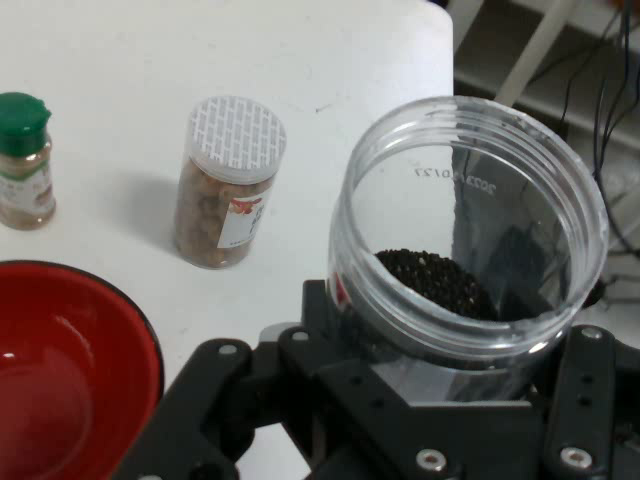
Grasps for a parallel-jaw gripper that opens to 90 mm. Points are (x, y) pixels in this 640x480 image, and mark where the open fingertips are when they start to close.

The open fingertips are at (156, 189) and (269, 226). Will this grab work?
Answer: No

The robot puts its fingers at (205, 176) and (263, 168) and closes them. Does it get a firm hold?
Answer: No

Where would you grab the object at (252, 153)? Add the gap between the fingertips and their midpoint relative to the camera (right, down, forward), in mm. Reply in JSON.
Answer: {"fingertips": [[169, 146], [291, 178]], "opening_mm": 84, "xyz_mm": [-61, -52, 412]}

